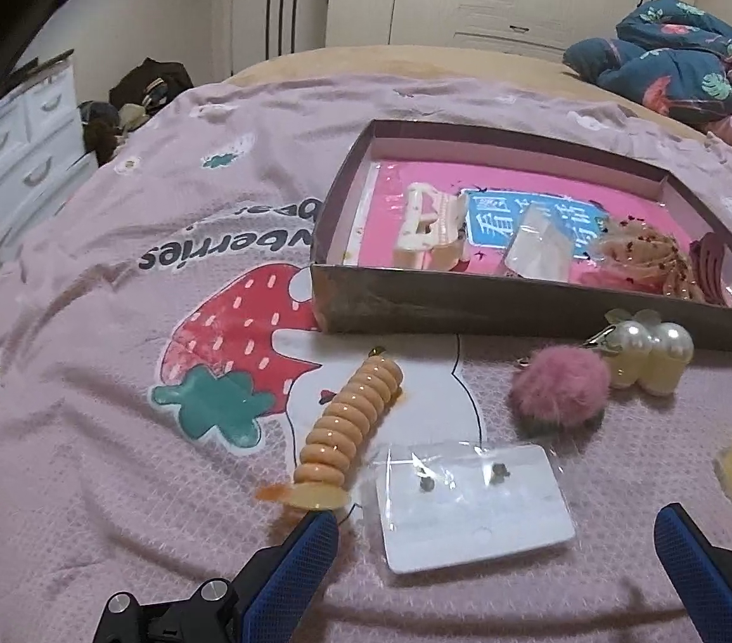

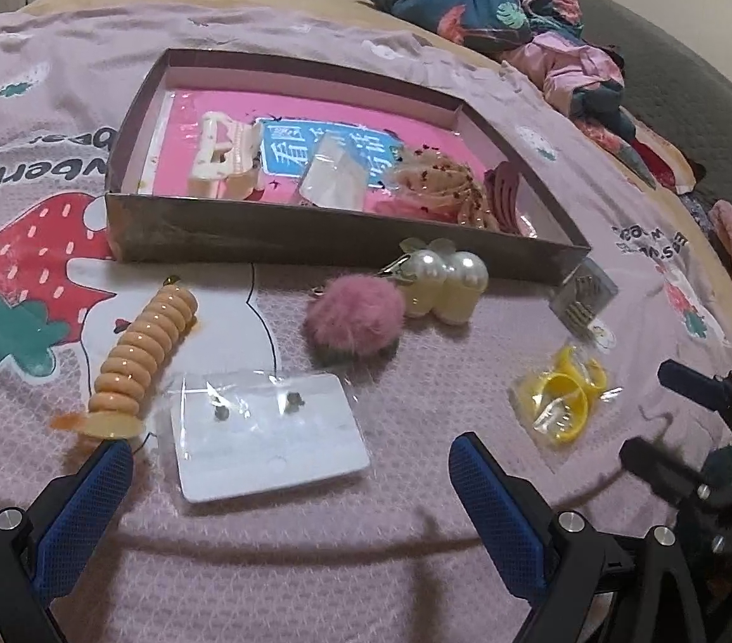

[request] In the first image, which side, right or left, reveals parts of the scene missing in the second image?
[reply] Left.
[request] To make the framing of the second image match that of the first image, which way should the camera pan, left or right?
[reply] Left.
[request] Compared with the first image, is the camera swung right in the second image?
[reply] Yes.
